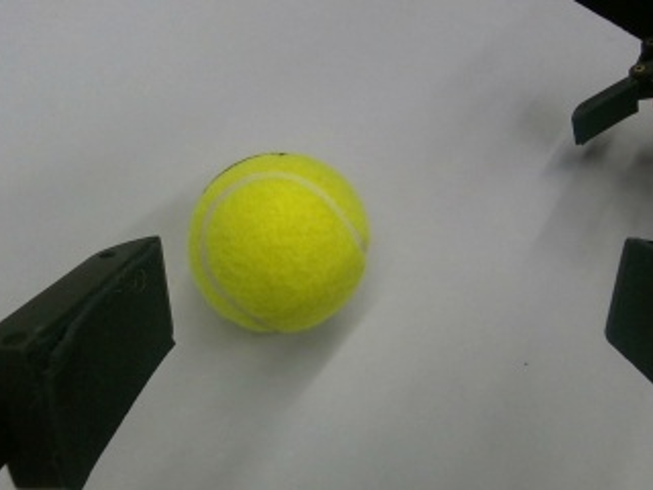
To pick up the tennis ball, how wide is it across? Tell me briefly.

roughly 6.1 centimetres

What is the distance between the camera and the tennis ball? Tell me briefly.

Looks like 13.7 centimetres.

